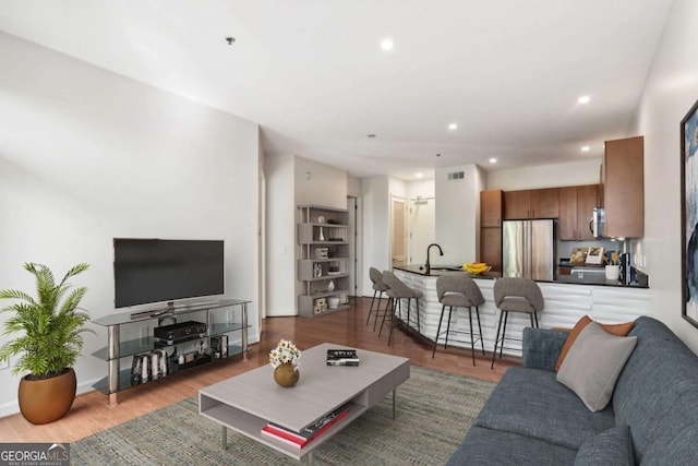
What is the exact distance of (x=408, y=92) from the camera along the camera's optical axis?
3730 mm

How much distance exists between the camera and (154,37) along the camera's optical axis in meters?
2.74

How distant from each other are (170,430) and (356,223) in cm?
630

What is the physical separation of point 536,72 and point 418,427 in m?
3.11

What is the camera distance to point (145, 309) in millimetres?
3570

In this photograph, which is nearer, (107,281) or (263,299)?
(107,281)

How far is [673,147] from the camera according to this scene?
89.8 inches

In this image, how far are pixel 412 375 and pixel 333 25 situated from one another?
305cm

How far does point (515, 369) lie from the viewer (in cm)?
242

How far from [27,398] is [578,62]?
495 cm

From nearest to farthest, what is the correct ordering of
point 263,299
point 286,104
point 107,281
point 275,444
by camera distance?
point 275,444, point 107,281, point 286,104, point 263,299

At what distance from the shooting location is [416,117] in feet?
14.6

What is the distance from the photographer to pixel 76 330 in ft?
10.3

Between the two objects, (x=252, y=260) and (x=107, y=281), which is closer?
(x=107, y=281)

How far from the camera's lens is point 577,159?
6.64 meters

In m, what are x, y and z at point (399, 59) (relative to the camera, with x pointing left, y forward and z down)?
(-0.42, 3.07, -1.45)

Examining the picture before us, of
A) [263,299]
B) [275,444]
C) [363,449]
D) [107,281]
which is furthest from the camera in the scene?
[263,299]

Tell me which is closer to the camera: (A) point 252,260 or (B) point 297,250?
(A) point 252,260

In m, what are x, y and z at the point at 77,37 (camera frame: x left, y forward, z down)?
(2.06, 2.79, -1.48)

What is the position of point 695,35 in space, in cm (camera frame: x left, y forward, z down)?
(-178, 188, -101)

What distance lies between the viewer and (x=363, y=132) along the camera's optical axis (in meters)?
5.06

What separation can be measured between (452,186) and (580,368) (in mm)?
5518

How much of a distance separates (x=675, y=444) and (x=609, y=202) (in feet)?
10.1
